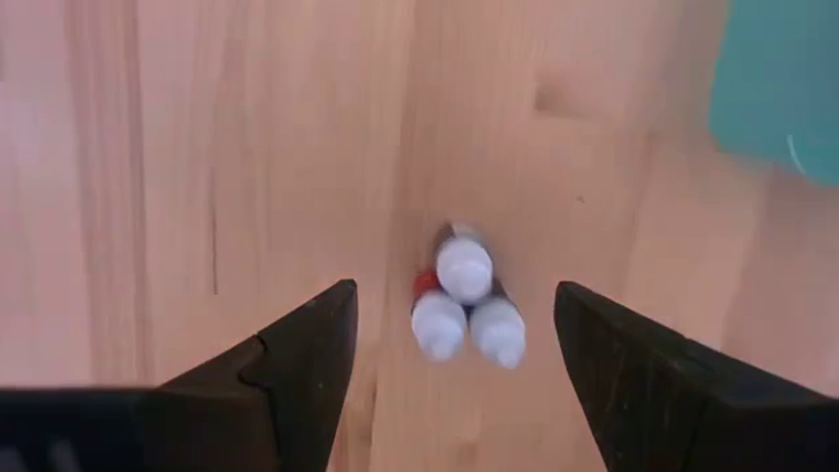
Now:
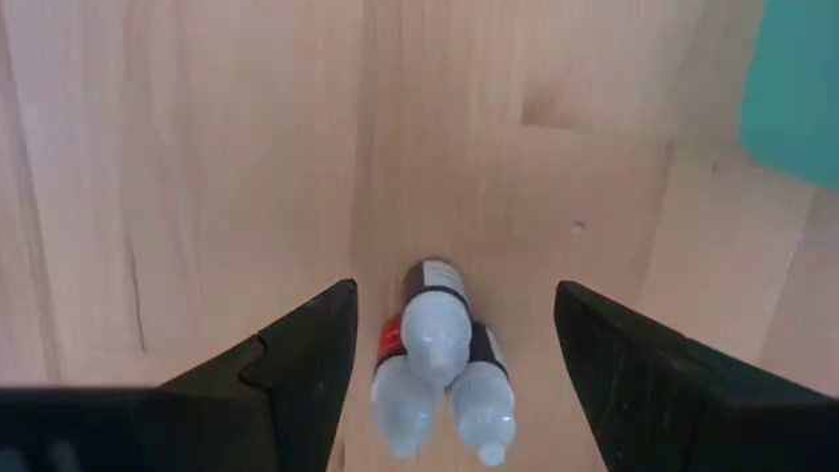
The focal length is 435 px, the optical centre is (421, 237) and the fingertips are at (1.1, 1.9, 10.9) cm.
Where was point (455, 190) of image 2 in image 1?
[480, 166]
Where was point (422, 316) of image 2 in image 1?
[453, 257]
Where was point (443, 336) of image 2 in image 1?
[470, 271]
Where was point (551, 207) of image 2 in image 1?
[557, 184]
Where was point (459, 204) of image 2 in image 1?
[483, 178]
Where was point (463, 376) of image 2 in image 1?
[484, 303]
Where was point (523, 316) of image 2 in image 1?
[531, 274]
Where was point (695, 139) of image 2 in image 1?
[672, 129]
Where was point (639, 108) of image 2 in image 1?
[627, 102]
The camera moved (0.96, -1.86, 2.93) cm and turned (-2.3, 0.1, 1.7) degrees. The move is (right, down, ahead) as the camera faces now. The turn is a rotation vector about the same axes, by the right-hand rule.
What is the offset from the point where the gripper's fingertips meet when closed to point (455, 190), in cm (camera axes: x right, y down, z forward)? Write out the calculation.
Match in image 1: (480, 166)
Lens distortion: small
With the camera's turn undone = (480, 166) rotated by (2.3, -0.1, -1.7) degrees = (477, 146)
Shift in y = 146 - 190 = -44 px
Pixels from centre = 146 - 237 = -91 px
Depth = (focal length · move down - pixels from centre · move ahead) / shift = (435 · (-1.86) - (-91) · 2.93) / (-44) = (-809.1 - (-266.63)) / (-44) = -542.47 / (-44) = 12.3 cm
Right of the camera = (x - centre x) · depth / focal length = (455 - 421) · 12.3 / 435 = 1.0 cm
Down from the camera = (y - centre y) · depth / focal length = (190 - 237) · 12.3 / 435 = -1.3 cm
Offset = (right, down, depth) - fingertips = (1.0, -1.3, 12.3) - (1.1, 1.9, 10.9) = (-0.1, -3.2, 1.4) cm
Would closing now pinch that exact spot? no
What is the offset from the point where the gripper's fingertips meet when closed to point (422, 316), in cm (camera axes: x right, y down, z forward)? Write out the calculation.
Match in image 1: (453, 257)
Lens distortion: small
With the camera's turn undone = (453, 257) rotated by (2.3, -0.1, -1.7) degrees = (453, 239)
Shift in y = 239 - 316 = -77 px
Pixels from centre = 239 - 237 = 2 px
Depth = (focal length · move down - pixels from centre · move ahead) / shift = (435 · (-1.86) - 2 · 2.93) / (-77) = (-809.1 - 5.86) / (-77) = -814.96 / (-77) = 10.6 cm
Right of the camera = (x - centre x) · depth / focal length = (422 - 421) · 10.6 / 435 = 0.0 cm
Down from the camera = (y - centre y) · depth / focal length = (316 - 237) · 10.6 / 435 = 1.9 cm
Offset = (right, down, depth) - fingertips = (0.0, 1.9, 10.6) - (1.1, 1.9, 10.9) = (-1.1, 0.0, -0.3) cm
Would closing now pinch that exact spot? yes
